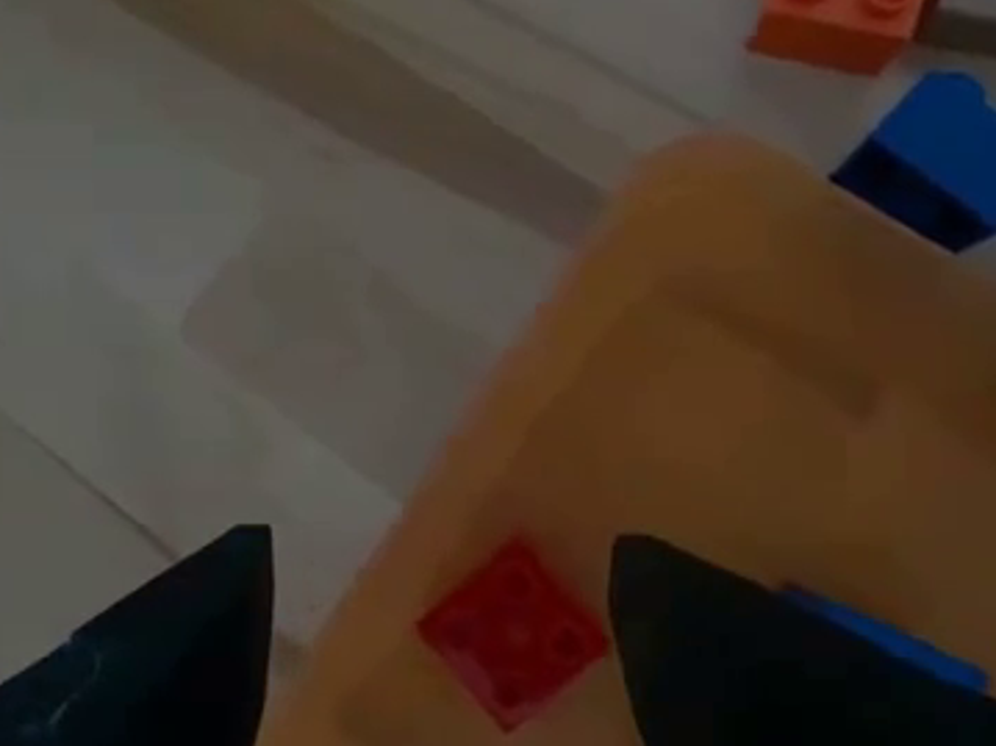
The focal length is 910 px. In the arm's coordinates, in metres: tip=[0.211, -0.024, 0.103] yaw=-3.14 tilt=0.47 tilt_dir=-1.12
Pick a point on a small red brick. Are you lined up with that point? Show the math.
Small red brick: pixel (511, 630)
Where the gripper would land: (515, 512)
Error right in the image ≈ 0.000 m
Error up in the image ≈ -0.026 m
Image right, in the arm's axes = (cos(yaw), sin(yaw)) = (cos(-3.14), sin(-3.14)) = (-1.000, -0.002)
Image up, in the arm's axes = (-sin(yaw), cos(yaw)) = (0.002, -1.000)
Move = error right × image right + error up × image up = 0.000 × (-1.000, -0.002) + (-0.026) × (0.002, -1.000) = (0.000, 0.026) m
Goal = tip + move = (0.211, -0.024) + (0.000, 0.026) = (0.211, 0.002) m
Length of the move = √(0.000² + 0.026²) = 0.026 m
Lined up (within 0.02 m)? 0.026 ≥ 0.02, so no
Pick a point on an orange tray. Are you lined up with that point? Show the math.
Orange tray: pixel (858, 403)
Where the gripper would land: (515, 512)
Error right in the image ≈ 0.079 m
Error up in the image ≈ 0.026 m
Image right, in the arm's axes = (cos(yaw), sin(yaw)) = (cos(-3.14), sin(-3.14)) = (-1.000, -0.002)
Image up, in the arm's axes = (-sin(yaw), cos(yaw)) = (0.002, -1.000)
Move = error right × image right + error up × image up = 0.079 × (-1.000, -0.002) + 0.026 × (0.002, -1.000) = (-0.079, -0.026) m
Goal = tip + move = (0.211, -0.024) + (-0.079, -0.026) = (0.132, -0.050) m
Length of the move = √((-0.079)² + (-0.026)²) = 0.083 m
Lined up (within 0.02 m)? 0.083 ≥ 0.02, so no
